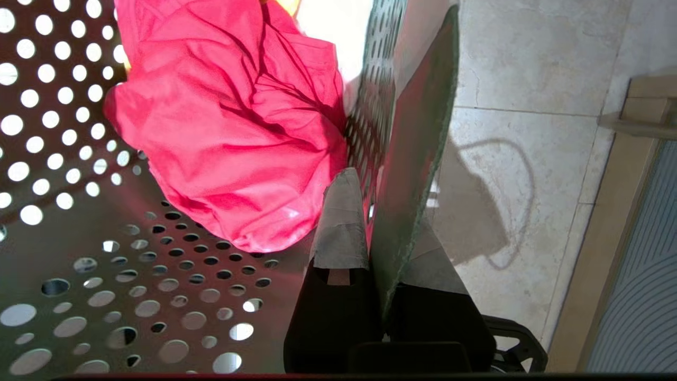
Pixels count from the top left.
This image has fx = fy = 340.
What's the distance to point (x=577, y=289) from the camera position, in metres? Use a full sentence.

The depth of point (x=577, y=289) is 0.840 metres.

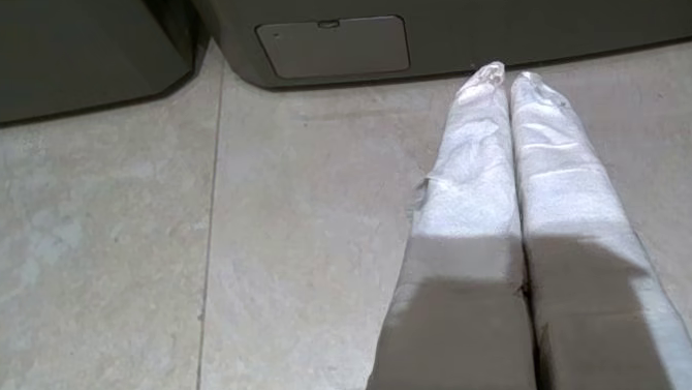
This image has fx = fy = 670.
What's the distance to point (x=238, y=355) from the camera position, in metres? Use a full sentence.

The depth of point (x=238, y=355) is 0.822 metres.

